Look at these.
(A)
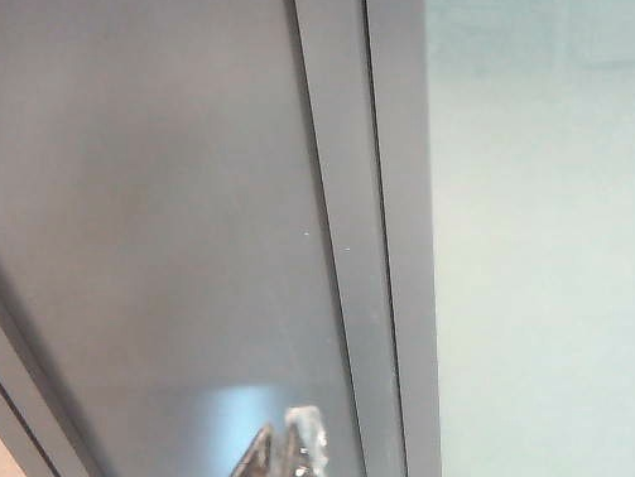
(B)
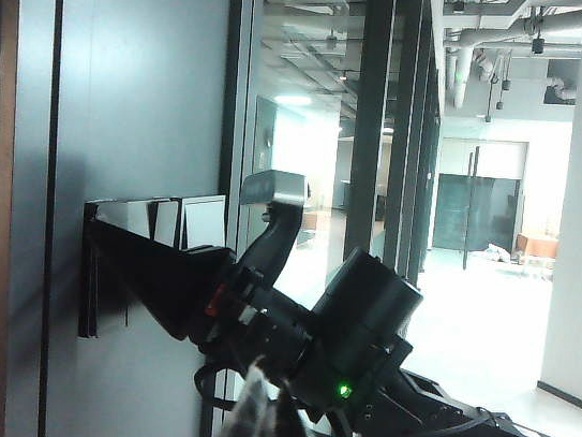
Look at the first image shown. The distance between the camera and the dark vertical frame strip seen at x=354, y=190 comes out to 30 cm.
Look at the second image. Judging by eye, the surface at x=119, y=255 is 30 cm from the camera.
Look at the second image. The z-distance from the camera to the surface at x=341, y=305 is 34 cm.
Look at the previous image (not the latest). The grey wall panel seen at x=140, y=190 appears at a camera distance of 30 cm.
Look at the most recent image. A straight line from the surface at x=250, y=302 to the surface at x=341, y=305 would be 7 cm long.
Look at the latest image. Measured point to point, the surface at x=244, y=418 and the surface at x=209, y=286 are 22 cm apart.
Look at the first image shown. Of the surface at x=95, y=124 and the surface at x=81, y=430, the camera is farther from the surface at x=81, y=430.
